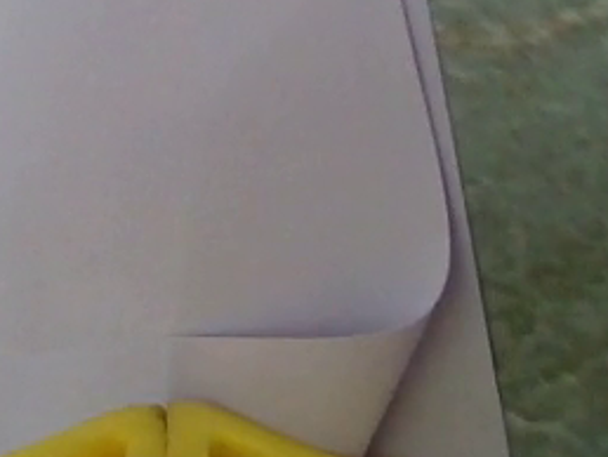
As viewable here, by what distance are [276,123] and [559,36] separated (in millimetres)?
26

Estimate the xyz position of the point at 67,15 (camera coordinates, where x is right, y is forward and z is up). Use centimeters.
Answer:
(-2.5, 9.4, 2.3)

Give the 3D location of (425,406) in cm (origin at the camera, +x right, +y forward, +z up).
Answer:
(0.9, 7.9, -1.4)

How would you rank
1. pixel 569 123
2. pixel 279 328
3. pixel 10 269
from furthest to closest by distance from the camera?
pixel 10 269 → pixel 279 328 → pixel 569 123

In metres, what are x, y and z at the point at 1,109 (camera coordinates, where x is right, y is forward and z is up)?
(-0.036, 0.105, 0.014)

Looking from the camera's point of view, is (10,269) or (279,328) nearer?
(279,328)

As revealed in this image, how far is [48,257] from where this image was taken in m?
0.106

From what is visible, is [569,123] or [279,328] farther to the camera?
[279,328]

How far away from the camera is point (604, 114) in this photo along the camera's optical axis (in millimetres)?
65

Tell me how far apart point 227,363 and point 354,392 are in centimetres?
1.4

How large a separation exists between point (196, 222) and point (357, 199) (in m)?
0.019

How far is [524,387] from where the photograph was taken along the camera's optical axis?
7.3 centimetres

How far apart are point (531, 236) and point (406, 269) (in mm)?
11

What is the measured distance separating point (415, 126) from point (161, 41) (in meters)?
0.028

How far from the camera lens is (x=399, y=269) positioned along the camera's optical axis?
78 millimetres

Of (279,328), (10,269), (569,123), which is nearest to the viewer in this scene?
(569,123)

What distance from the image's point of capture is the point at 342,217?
0.080 m

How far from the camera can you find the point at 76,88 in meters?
0.096

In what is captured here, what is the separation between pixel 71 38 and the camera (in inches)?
3.73

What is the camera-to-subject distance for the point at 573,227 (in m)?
0.068

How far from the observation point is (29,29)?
0.323ft
